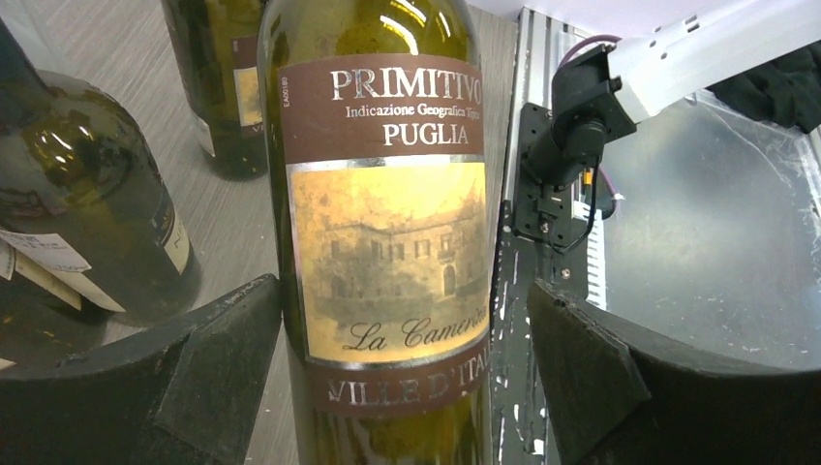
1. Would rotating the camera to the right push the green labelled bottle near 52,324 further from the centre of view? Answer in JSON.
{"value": "yes"}
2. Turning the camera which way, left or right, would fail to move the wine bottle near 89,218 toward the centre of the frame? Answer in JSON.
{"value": "right"}
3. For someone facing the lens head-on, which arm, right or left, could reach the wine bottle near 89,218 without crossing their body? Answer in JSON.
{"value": "right"}
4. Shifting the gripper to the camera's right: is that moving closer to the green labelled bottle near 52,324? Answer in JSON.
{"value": "no"}
